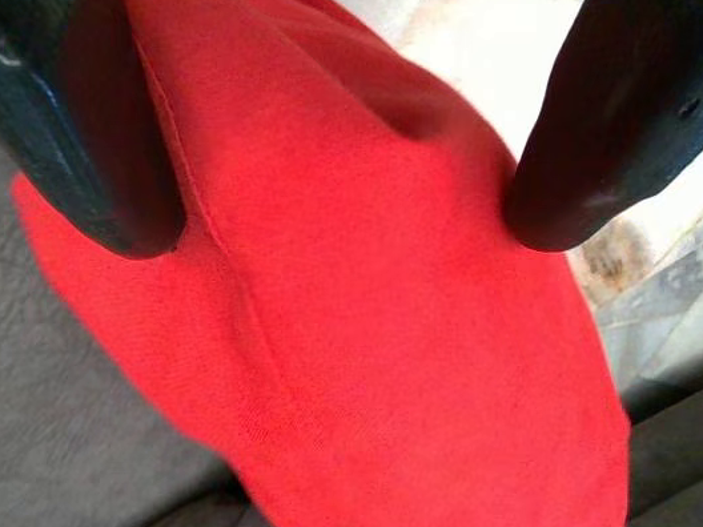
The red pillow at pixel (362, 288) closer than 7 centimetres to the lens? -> Nope
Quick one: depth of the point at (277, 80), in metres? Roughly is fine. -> 0.08 metres
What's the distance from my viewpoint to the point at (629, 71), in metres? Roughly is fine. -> 0.06 metres
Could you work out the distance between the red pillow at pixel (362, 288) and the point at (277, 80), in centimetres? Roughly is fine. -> 4 centimetres
